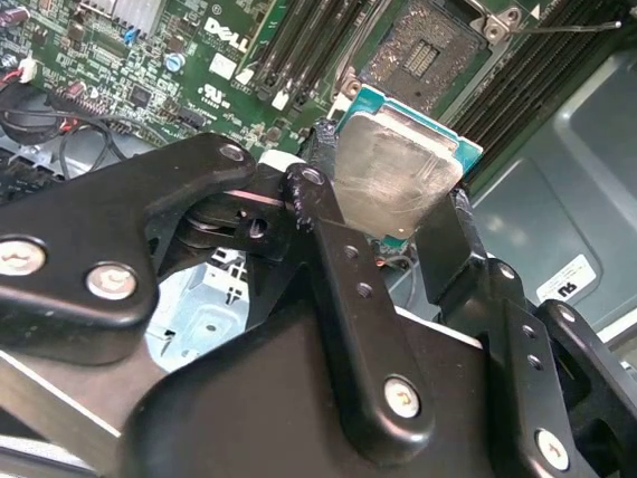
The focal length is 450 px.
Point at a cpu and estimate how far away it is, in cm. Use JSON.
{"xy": [391, 171], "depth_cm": 14.4}
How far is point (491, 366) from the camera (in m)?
0.085
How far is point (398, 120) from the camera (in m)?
0.137
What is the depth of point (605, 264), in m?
0.197
